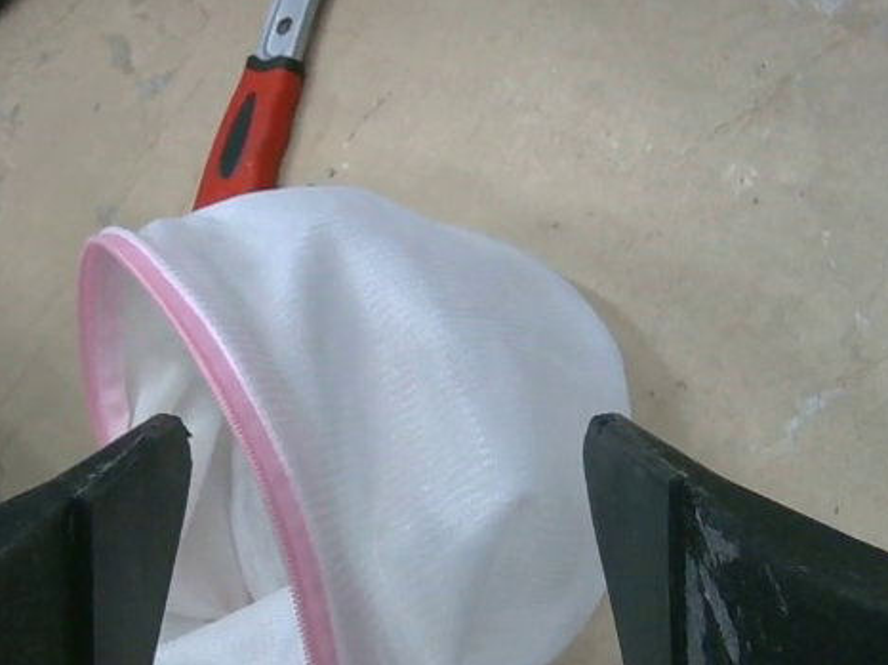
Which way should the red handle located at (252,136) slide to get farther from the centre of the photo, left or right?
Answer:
Left.
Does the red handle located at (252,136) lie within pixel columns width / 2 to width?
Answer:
No.
